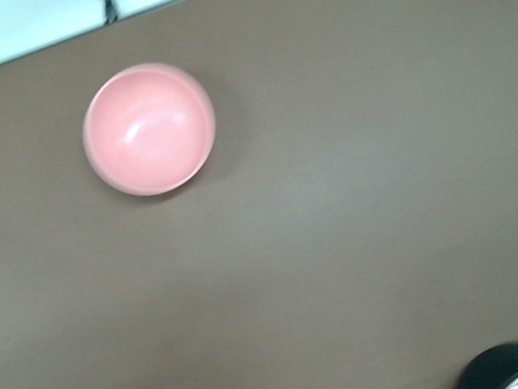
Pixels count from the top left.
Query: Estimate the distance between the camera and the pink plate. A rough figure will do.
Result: 528 millimetres.
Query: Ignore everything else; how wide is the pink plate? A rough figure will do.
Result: 148 millimetres.
